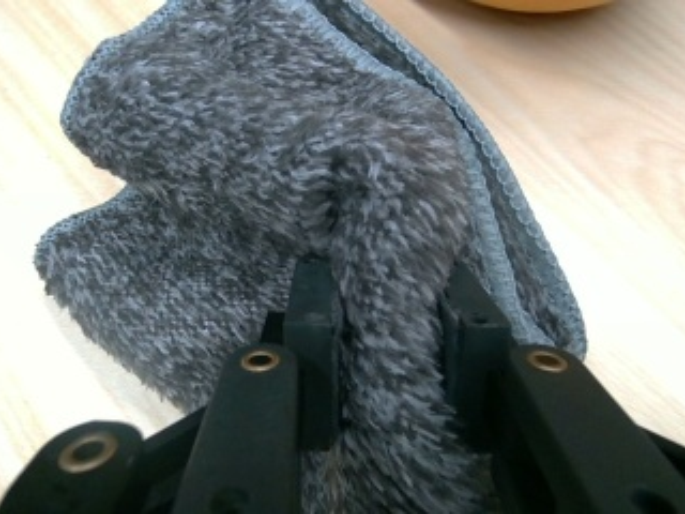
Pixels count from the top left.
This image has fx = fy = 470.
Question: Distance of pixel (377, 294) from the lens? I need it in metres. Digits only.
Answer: 0.083

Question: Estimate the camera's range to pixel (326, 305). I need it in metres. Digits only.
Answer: 0.079

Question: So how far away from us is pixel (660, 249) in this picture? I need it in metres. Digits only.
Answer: 0.156

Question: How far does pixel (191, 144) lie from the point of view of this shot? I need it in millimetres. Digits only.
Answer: 95

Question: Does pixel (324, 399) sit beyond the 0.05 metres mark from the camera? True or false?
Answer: true

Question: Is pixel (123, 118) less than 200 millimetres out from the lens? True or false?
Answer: true

